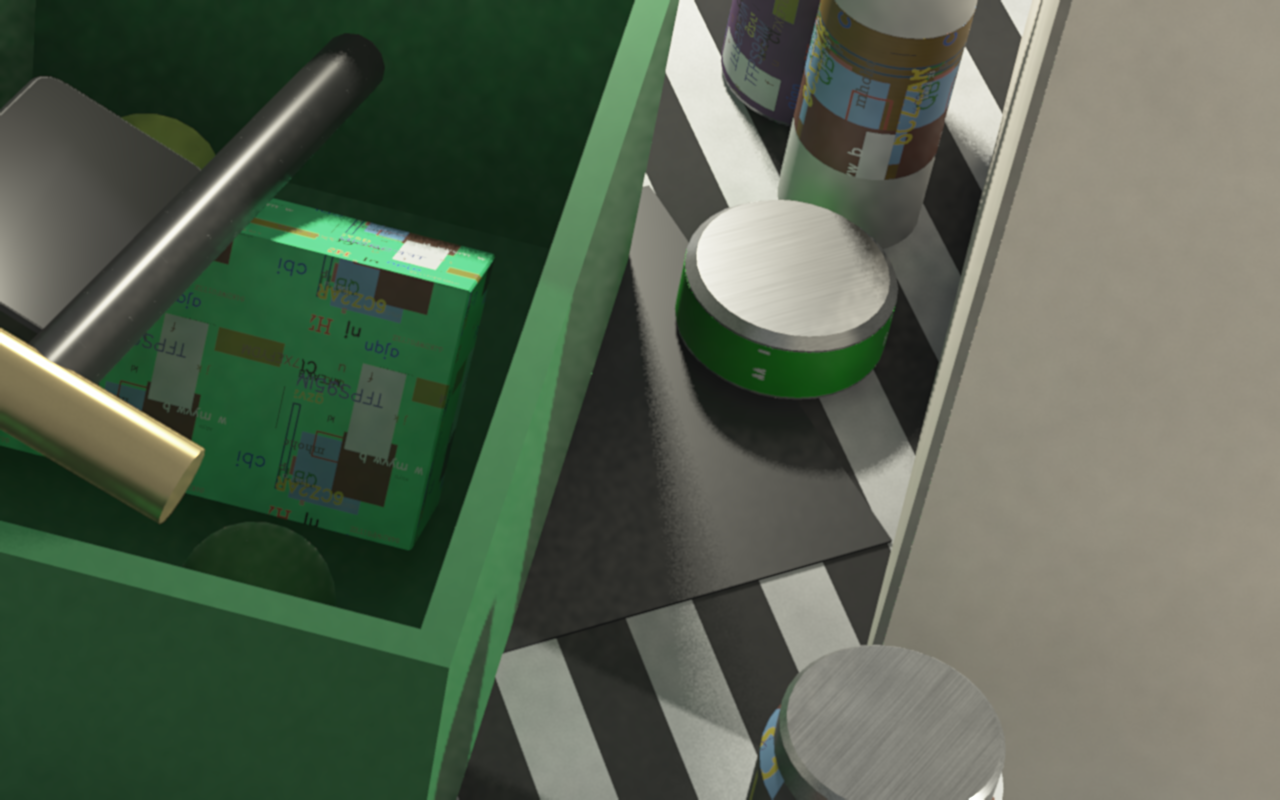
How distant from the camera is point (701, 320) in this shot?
4.798 feet

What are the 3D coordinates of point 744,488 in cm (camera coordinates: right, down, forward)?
(4.0, 3.4, 143.6)

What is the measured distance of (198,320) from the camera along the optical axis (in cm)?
133.1

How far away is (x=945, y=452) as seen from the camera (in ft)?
4.000

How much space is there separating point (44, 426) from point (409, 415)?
198mm

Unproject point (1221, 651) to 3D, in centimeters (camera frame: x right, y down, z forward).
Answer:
(19.4, 8.4, 125.3)

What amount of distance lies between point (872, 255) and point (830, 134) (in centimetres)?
5.4

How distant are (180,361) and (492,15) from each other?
19.6 centimetres

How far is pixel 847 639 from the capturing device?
139.2 centimetres

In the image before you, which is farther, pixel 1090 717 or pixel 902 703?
pixel 1090 717

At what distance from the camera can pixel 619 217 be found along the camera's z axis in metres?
1.393

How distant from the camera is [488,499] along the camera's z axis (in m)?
1.180

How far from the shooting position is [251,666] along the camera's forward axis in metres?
1.148

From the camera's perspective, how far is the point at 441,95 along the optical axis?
4.806 ft

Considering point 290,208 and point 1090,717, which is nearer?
point 1090,717

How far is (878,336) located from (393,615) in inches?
9.26

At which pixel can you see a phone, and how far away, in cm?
(71, 197), 129.0 cm

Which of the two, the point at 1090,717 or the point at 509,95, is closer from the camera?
the point at 1090,717
